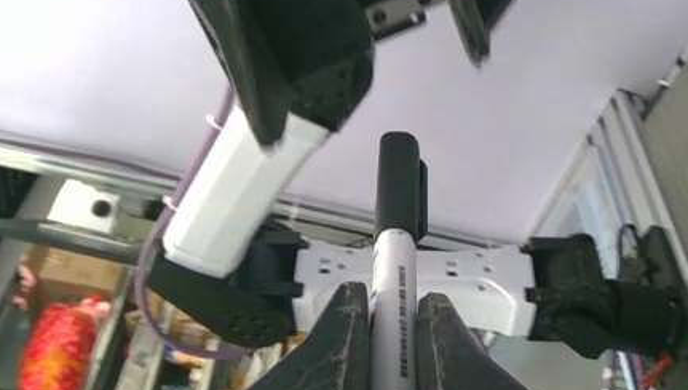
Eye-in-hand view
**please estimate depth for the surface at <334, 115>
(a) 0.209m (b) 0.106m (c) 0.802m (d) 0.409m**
(d) 0.409m

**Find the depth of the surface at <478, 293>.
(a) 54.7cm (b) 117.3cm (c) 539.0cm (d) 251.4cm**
(a) 54.7cm

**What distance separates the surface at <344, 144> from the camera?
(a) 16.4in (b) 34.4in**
(b) 34.4in

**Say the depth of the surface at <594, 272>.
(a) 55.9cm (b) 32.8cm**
(a) 55.9cm

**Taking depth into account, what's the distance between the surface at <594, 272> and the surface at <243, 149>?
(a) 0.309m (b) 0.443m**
(a) 0.309m

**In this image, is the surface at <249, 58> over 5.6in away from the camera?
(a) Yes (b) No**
(a) Yes

